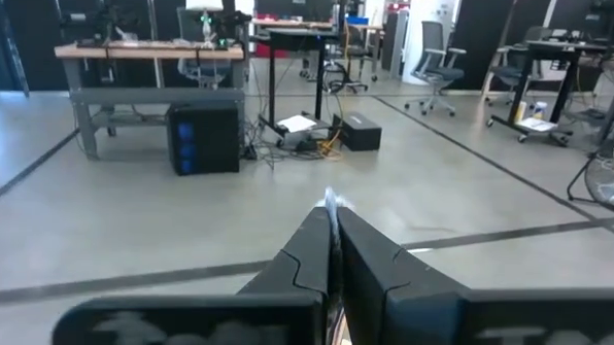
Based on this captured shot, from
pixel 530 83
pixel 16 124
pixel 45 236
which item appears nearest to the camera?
pixel 45 236

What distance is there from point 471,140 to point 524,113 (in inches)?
30.91

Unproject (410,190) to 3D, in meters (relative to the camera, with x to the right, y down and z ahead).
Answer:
(0.736, 0.124, 2.396)

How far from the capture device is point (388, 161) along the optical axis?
284.1cm

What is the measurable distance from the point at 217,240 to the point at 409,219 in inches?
44.51

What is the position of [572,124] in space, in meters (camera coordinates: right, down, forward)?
(2.912, -0.531, 3.651)

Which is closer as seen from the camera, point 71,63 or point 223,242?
point 223,242

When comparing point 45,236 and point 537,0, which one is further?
point 537,0

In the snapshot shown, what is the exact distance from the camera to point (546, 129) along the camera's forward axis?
10.812 ft

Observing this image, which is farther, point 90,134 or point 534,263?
point 90,134

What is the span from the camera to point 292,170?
8.491 feet

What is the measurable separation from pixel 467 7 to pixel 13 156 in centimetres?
514.6

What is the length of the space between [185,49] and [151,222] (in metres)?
1.228

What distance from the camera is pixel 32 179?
2.237 m

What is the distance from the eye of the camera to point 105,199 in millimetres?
2074

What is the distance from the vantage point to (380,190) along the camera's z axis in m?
2.377

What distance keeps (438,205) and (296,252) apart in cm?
232.2

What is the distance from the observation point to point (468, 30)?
4.456 m

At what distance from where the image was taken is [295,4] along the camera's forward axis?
8.882 ft

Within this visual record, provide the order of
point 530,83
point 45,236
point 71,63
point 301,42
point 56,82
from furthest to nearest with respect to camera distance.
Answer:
point 56,82
point 530,83
point 301,42
point 71,63
point 45,236

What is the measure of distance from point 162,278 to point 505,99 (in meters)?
4.884

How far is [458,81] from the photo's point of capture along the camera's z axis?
4785mm

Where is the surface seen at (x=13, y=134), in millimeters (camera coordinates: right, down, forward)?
(-2641, -342, 2965)
